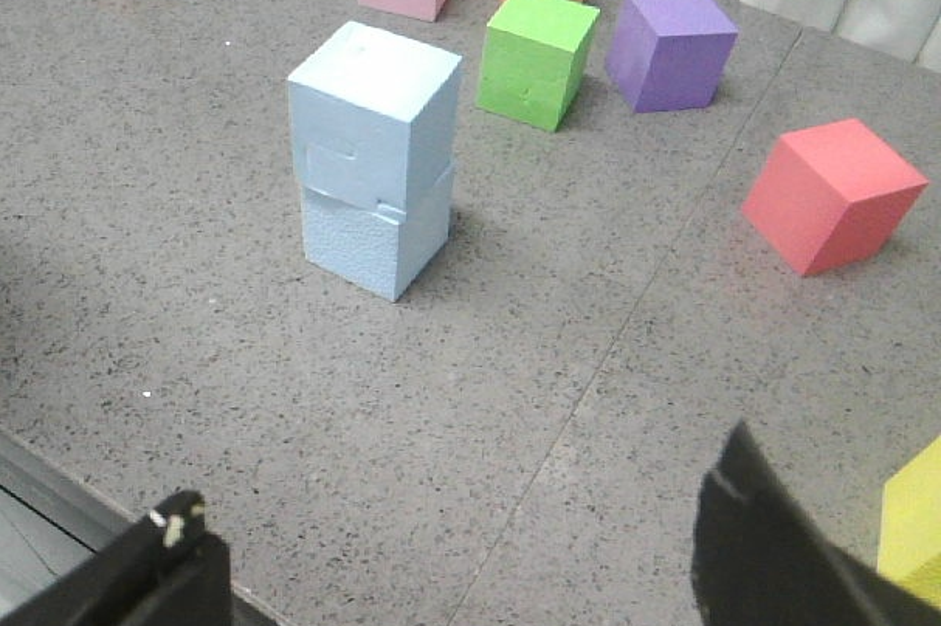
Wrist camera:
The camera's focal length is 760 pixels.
[request] If I drag the blue block at x=374, y=96 straight away from the yellow cube at x=912, y=495, which way does it move in the image, right or left?
[reply] left
[request] Sorting the red cube at x=833, y=192 and the yellow cube at x=912, y=495 by pixel row counted from the top, smallest first, which ends up first in the list: the red cube at x=833, y=192 or the yellow cube at x=912, y=495?
[reply] the red cube
[request] Taking horizontal pixel position as a number rising toward the right, does the red cube at x=833, y=192 score higher than the blue block at x=374, y=96?
[reply] yes
[request] With the gripper at the image centre, which of its sides is more likely to bump the yellow cube at x=912, y=495, right or left?
[reply] right
[request] Reading the image from its top edge downward, does the yellow cube at x=912, y=495 come after the blue block at x=374, y=96?
[reply] yes
